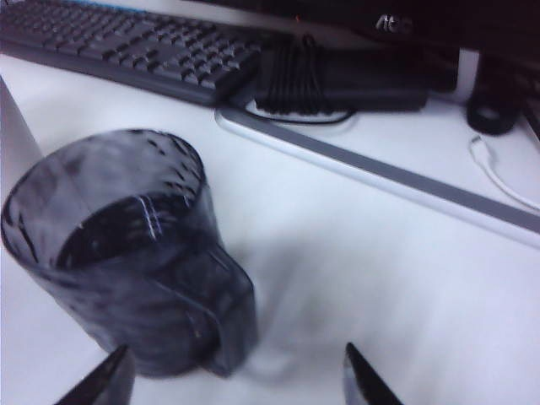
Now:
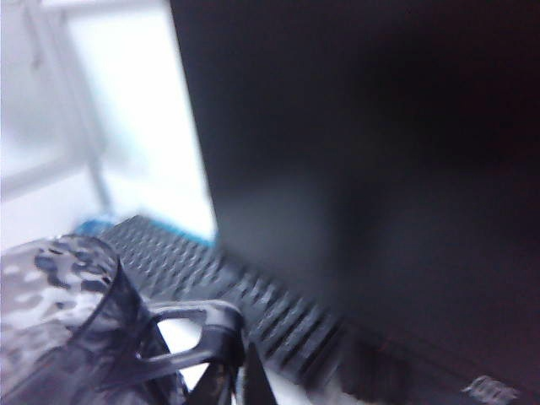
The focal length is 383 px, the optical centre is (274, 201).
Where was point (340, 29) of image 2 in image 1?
out of view
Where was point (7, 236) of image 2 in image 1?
out of view
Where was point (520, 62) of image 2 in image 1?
out of view
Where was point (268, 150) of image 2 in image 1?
out of view
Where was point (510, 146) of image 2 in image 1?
out of view
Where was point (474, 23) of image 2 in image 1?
out of view
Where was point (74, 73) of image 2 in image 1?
out of view
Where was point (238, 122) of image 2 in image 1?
out of view
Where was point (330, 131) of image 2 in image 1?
out of view
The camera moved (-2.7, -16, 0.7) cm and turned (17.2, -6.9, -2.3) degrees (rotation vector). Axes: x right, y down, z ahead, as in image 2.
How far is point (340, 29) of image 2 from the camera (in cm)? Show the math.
In image 1: out of view, so can't triangulate
Depth by eye: about 21.3 cm
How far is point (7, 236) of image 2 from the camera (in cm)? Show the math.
In image 1: out of view, so can't triangulate
Depth by eye: about 67.3 cm
